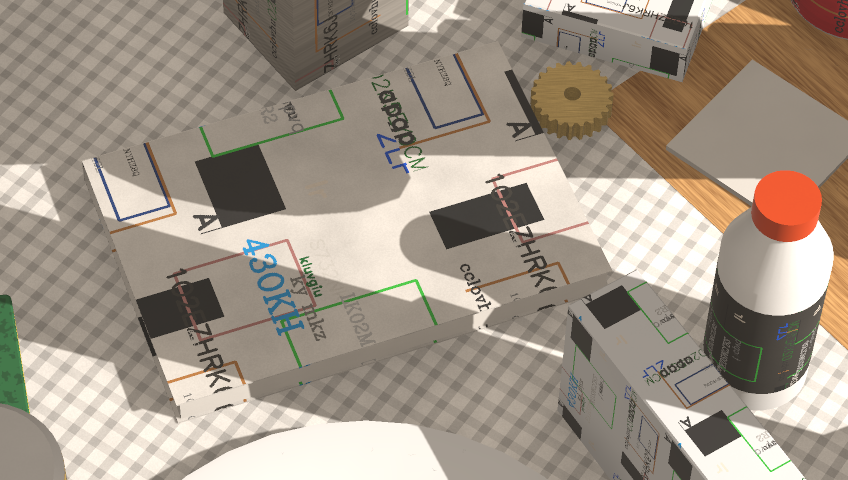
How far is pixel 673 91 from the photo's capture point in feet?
4.966

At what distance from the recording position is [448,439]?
4.517 feet

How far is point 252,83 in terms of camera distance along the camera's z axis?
1.512 m

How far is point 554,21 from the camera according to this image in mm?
1512

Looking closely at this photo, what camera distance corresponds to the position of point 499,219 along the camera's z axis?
4.744 ft

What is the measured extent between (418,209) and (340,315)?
2.87 inches

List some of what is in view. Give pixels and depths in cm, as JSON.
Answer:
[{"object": "bottle", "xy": [770, 291], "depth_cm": 132.5}, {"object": "gear", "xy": [571, 100], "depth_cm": 150.9}]

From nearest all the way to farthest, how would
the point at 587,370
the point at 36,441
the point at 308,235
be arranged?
the point at 36,441
the point at 587,370
the point at 308,235

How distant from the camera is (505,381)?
1413 mm

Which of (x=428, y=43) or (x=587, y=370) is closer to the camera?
(x=587, y=370)

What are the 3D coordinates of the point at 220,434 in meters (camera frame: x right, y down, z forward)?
(-0.096, 0.092, 1.393)

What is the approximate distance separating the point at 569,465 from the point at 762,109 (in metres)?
0.233

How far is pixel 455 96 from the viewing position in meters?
1.489

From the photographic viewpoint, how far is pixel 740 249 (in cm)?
132.6

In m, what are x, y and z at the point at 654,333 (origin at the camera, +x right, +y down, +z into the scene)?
(0.103, 0.042, 1.319)

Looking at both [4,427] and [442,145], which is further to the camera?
[442,145]

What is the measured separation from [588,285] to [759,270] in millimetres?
134

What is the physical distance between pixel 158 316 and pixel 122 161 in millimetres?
94
